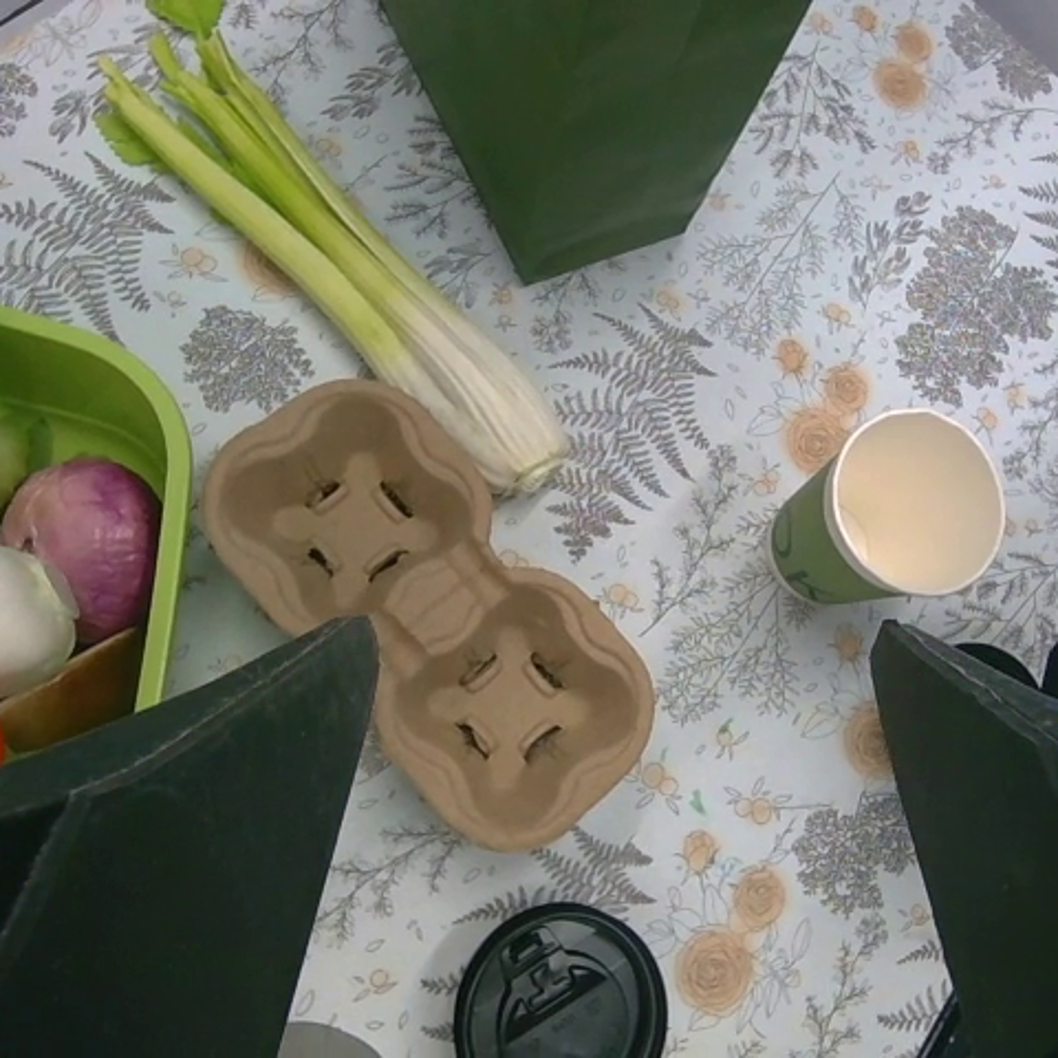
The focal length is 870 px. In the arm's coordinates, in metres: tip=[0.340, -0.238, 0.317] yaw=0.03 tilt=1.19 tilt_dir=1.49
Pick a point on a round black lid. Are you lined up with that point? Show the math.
Round black lid: pixel (558, 981)
Spot straight below the gripper: (485, 738)
Offset right in the image ~ 0.039 m
Offset up in the image ~ -0.105 m
Image right, in the arm's axes = (cos(yaw), sin(yaw)) = (cos(0.03), sin(0.03)) = (1.000, 0.030)
Image up, in the arm's axes = (-sin(yaw), cos(yaw)) = (-0.030, 1.000)
Move = offset right * image right + offset up * image up = 0.039 * (1.000, 0.030) + (-0.105) * (-0.030, 1.000) = (0.042, -0.104) m
New position = tip + move = (0.340, -0.238) + (0.042, -0.104) = (0.382, -0.342) m
Distance to move = sqrt(0.042**2 + (-0.104)**2) = 0.112 m
Lined up (within 0.02 m)? 0.112 >= 0.02, so no
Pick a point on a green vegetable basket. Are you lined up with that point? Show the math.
Green vegetable basket: pixel (104, 406)
Spot straight below the gripper: (485, 738)
Offset right in the image ~ -0.177 m
Offset up in the image ~ 0.139 m
Image right, in the arm's axes = (cos(yaw), sin(yaw)) = (cos(0.03), sin(0.03)) = (1.000, 0.030)
Image up, in the arm's axes = (-sin(yaw), cos(yaw)) = (-0.030, 1.000)
Move = offset right * image right + offset up * image up = -0.177 * (1.000, 0.030) + 0.139 * (-0.030, 1.000) = (-0.181, 0.134) m
New position = tip + move = (0.340, -0.238) + (-0.181, 0.134) = (0.159, -0.104) m
Distance to move = sqrt((-0.181)**2 + 0.134**2) = 0.225 m
Lined up (within 0.02 m)? 0.225 >= 0.02, so no
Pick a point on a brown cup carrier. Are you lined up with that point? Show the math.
Brown cup carrier: pixel (344, 508)
Spot straight below the gripper: (485, 738)
Offset right in the image ~ -0.070 m
Offset up in the image ~ 0.103 m
Image right, in the arm's axes = (cos(yaw), sin(yaw)) = (cos(0.03), sin(0.03)) = (1.000, 0.030)
Image up, in the arm's axes = (-sin(yaw), cos(yaw)) = (-0.030, 1.000)
Move = offset right * image right + offset up * image up = -0.070 * (1.000, 0.030) + 0.103 * (-0.030, 1.000) = (-0.073, 0.101) m
New position = tip + move = (0.340, -0.238) + (-0.073, 0.101) = (0.267, -0.137) m
Distance to move = sqrt((-0.073)**2 + 0.101**2) = 0.125 m
Lined up (within 0.02 m)? 0.125 >= 0.02, so no
